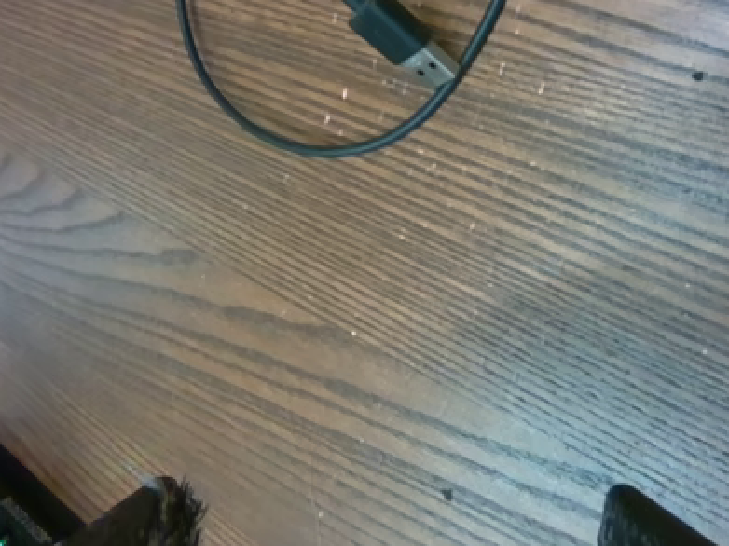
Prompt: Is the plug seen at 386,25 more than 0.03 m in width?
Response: No.

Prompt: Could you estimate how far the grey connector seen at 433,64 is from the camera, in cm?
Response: Approximately 16.7 cm.

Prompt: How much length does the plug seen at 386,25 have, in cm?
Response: Approximately 3.2 cm.

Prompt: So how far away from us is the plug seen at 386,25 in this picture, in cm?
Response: Approximately 15.7 cm.

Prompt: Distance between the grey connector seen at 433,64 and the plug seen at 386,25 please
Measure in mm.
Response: Approximately 17 mm.

